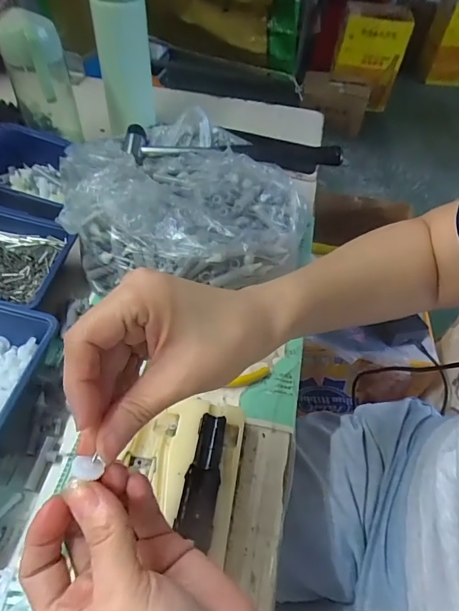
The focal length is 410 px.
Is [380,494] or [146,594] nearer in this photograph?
[146,594]

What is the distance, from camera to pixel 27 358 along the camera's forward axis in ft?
1.08

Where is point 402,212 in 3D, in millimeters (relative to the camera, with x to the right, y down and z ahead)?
(435, -233, 1033)

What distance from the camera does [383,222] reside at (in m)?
1.02

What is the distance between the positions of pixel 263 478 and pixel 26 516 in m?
0.17

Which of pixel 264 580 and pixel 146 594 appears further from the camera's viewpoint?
pixel 264 580

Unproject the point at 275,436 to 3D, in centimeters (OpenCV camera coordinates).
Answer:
(3.7, 10.4, 32.8)

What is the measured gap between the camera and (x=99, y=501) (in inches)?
6.93

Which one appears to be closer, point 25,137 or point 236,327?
point 236,327

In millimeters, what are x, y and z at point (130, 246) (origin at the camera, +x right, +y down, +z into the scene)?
(-86, -51, 358)

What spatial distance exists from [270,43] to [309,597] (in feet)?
2.68

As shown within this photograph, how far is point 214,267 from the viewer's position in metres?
0.36

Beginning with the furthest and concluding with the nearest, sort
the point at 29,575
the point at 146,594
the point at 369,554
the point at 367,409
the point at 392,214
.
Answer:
the point at 392,214, the point at 367,409, the point at 369,554, the point at 29,575, the point at 146,594

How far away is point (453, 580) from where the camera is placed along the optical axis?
0.863 ft

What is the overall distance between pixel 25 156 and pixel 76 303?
9.27 inches

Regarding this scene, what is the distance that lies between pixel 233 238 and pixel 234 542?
0.762 ft

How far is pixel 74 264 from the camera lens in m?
0.42

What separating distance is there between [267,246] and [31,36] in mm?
323

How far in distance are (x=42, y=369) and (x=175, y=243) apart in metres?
0.15

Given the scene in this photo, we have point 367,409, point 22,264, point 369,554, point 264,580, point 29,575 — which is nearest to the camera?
point 29,575

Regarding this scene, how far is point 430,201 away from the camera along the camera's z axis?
1940mm

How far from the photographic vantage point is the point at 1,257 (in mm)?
392

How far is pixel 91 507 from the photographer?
0.17 metres
